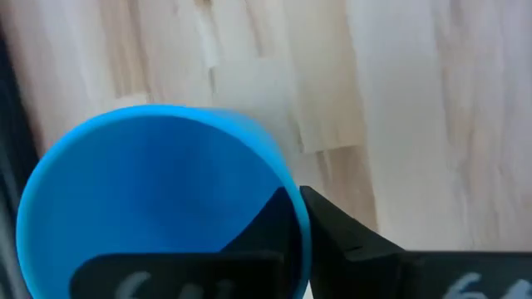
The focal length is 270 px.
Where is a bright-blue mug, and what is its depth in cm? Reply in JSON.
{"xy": [155, 181], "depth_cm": 13.3}
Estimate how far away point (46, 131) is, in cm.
19.2
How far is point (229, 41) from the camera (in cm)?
16.5
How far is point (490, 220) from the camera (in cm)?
15.5
